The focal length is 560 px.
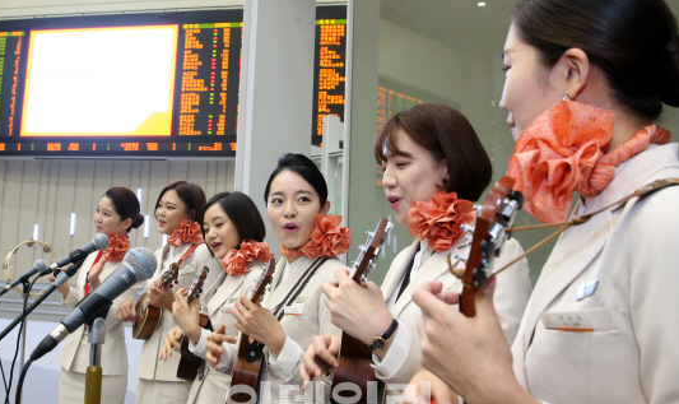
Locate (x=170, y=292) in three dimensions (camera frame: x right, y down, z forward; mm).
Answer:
(-899, 479, 2953)

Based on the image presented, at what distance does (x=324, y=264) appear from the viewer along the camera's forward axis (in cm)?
220

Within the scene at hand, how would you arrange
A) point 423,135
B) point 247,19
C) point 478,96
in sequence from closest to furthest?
1. point 423,135
2. point 478,96
3. point 247,19

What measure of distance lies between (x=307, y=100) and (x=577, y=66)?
303 centimetres

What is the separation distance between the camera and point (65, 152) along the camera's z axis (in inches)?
309

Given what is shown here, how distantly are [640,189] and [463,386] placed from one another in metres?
0.38

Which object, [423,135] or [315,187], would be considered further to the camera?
[315,187]

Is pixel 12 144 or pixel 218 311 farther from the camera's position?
pixel 12 144

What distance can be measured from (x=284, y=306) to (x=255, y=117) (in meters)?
1.81

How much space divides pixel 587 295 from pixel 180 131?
7264 millimetres

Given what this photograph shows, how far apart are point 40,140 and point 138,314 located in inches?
225

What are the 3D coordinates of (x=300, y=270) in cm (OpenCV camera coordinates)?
(-16, 27, 223)

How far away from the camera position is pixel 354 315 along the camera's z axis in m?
1.32

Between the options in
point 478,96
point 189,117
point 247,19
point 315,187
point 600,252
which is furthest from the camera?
point 189,117

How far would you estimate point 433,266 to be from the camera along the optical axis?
1570mm

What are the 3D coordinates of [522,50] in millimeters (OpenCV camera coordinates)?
(331, -274, 1020)

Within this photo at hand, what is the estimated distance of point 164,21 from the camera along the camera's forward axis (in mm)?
7888

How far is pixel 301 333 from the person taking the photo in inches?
79.7

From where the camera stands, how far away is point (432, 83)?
3.01 meters

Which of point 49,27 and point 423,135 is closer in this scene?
point 423,135

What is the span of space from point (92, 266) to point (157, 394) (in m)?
1.27

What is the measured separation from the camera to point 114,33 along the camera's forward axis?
816 centimetres

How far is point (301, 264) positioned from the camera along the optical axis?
225 cm
